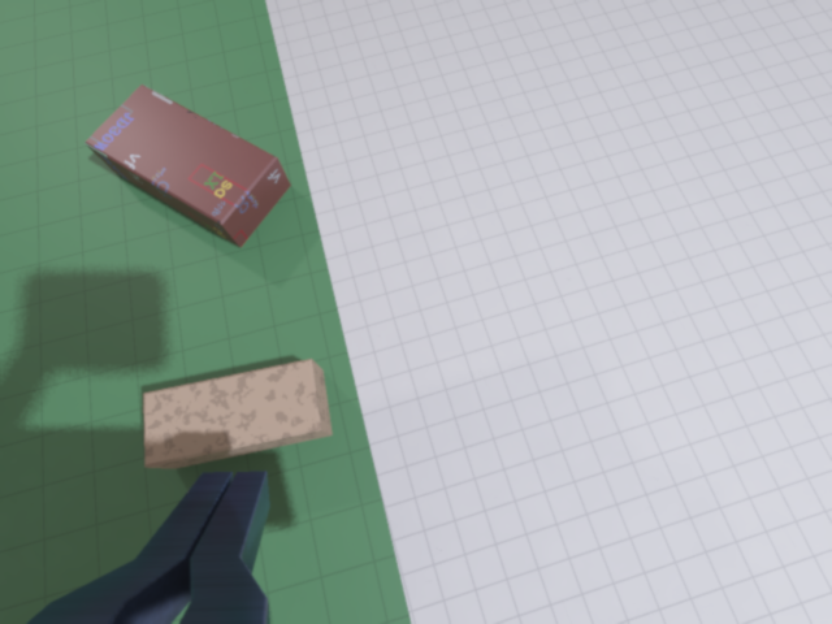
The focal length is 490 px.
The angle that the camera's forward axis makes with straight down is 19 degrees.
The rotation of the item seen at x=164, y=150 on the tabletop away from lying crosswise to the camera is 32 degrees.
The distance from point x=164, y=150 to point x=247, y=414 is 10.9cm.
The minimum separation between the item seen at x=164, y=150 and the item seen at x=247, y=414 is 5.6cm.
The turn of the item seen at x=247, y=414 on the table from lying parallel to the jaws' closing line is 11 degrees.
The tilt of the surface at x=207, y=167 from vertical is 90 degrees.
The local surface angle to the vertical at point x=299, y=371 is 89 degrees.
